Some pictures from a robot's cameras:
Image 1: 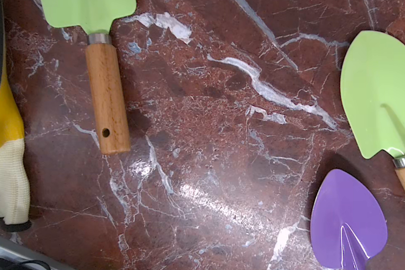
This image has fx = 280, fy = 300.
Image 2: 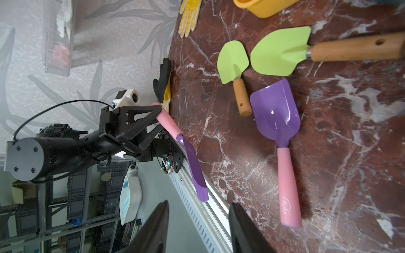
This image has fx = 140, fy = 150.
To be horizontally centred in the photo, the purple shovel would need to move left.
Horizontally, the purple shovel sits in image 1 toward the right.
